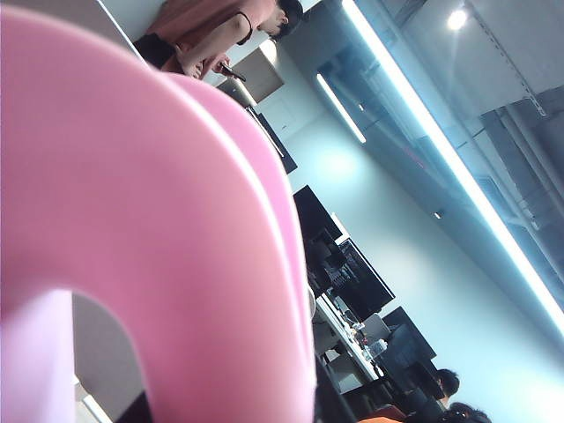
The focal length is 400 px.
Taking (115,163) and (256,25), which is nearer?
(115,163)

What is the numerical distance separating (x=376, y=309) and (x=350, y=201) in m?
1.638

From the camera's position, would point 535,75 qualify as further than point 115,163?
Yes

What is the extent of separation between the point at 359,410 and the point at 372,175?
3.037 m

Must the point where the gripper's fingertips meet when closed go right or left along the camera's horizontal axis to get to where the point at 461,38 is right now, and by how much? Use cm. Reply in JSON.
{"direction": "right", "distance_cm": 115.4}

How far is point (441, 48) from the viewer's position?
9.478ft

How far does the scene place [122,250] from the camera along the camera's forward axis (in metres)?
0.064

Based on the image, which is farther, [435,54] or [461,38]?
[435,54]

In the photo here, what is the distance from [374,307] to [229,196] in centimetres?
366.9

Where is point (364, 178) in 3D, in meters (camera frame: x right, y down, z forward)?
(0.947, -0.389, 4.906)

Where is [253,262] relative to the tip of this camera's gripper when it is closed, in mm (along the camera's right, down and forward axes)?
(3, -29, -30)

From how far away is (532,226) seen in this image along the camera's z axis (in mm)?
3209

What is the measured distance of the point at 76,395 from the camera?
1.786 feet

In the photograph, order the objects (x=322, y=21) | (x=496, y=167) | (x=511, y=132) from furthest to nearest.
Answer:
1. (x=322, y=21)
2. (x=496, y=167)
3. (x=511, y=132)

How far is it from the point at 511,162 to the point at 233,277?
354.1 centimetres

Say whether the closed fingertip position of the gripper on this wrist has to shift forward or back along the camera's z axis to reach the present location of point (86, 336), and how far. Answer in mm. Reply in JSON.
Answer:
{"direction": "forward", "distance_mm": 434}

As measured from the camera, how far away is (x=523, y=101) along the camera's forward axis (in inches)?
106.56

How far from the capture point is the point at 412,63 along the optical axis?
3255mm

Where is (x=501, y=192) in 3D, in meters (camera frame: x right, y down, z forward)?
(1.780, -0.146, 3.339)

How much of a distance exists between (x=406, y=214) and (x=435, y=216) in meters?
0.324

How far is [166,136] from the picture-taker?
6.1 cm

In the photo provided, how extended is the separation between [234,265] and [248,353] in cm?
1.5

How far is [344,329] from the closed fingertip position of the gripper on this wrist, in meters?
3.594

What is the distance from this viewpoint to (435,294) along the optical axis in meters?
4.460

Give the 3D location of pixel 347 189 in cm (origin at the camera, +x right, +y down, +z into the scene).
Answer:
(74.1, -25.9, 489.3)

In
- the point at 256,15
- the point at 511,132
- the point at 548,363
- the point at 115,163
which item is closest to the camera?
the point at 115,163

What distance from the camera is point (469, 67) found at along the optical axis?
2.759 m
